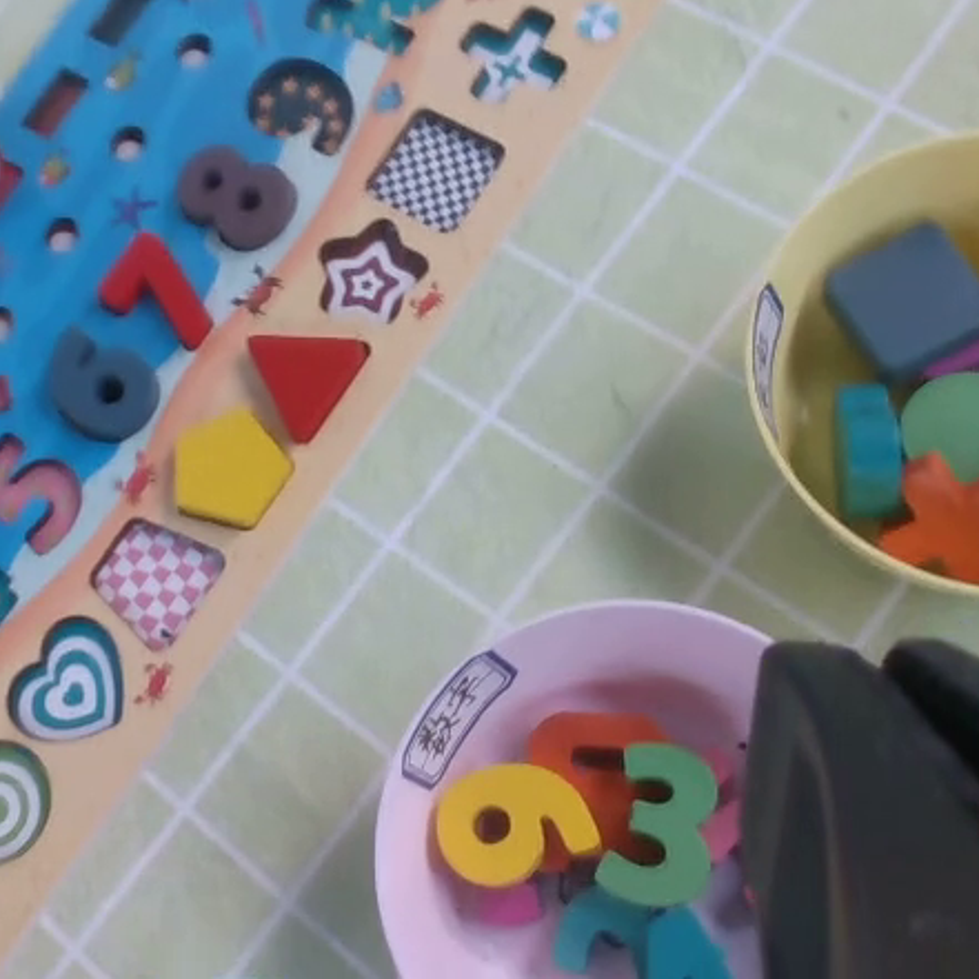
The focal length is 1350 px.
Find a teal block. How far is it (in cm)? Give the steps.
Position in the image: (866, 453)
Opposite edges: (870, 385), (870, 518)
Apparent span = 518 - 385 = 133 px
Real span ≈ 3.4 cm
Distance from the camera = focal length × real span / apparent span = 1350 × 3.4 / 133 = 34.5 cm
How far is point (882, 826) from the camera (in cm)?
8.2
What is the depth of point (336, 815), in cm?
36.6
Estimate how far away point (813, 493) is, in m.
0.363
